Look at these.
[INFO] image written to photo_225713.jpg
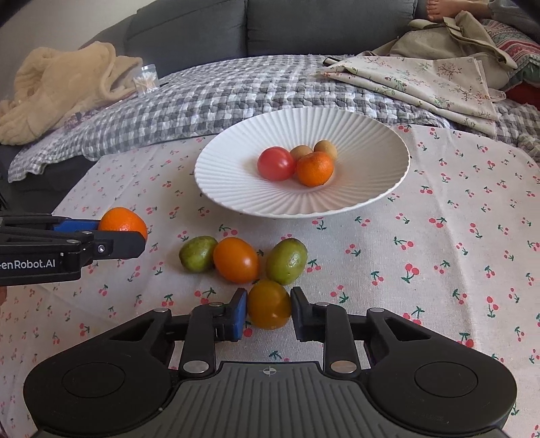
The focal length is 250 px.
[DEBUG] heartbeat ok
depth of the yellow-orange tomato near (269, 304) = 12.6 centimetres
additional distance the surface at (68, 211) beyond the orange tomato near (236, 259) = 14.9 centimetres
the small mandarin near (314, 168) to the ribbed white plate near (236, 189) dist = 7.5 centimetres
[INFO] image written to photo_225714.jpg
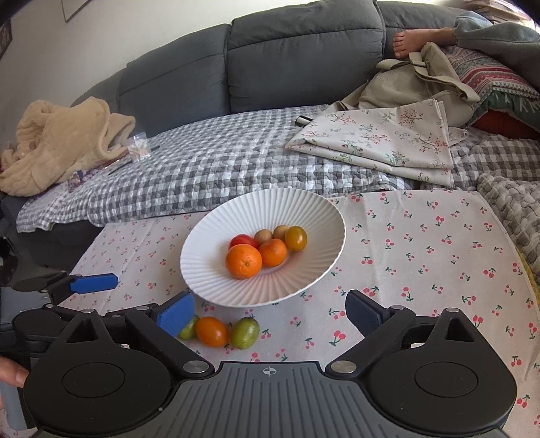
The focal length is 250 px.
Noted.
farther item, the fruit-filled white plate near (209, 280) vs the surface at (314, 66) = the surface at (314, 66)
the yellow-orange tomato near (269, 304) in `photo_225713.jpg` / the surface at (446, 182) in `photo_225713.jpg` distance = 24.0 centimetres
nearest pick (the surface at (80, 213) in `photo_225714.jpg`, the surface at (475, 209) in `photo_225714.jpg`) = the surface at (475, 209) in `photo_225714.jpg`
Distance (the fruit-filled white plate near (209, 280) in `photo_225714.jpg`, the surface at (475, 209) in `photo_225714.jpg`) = 38.3 centimetres
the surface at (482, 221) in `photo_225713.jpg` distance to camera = 18.2 centimetres
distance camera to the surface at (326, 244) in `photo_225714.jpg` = 29.3 centimetres
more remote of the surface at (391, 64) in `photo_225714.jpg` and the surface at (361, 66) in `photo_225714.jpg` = the surface at (361, 66) in `photo_225714.jpg`
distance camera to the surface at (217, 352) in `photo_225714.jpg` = 24.7 centimetres
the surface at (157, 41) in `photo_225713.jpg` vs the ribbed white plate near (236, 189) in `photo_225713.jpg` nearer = the ribbed white plate near (236, 189) in `photo_225713.jpg`
